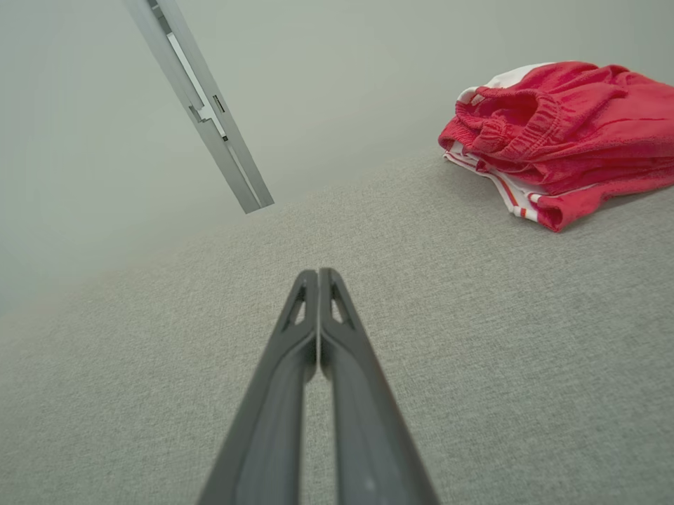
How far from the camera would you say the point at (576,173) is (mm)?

270 millimeters

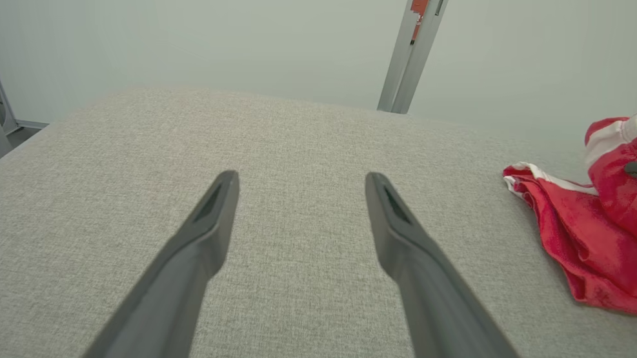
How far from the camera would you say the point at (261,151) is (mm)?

313 millimeters

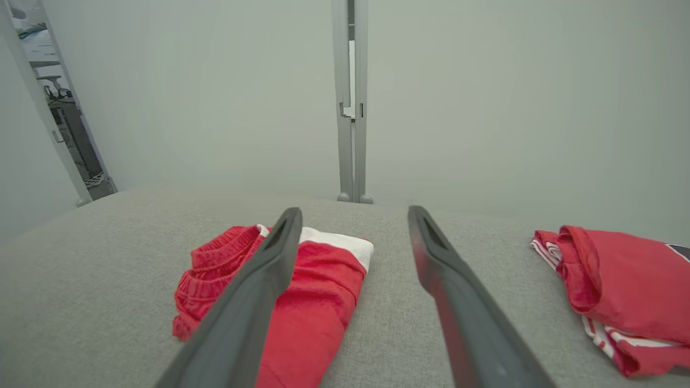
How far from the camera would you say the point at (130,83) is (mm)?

839 millimeters

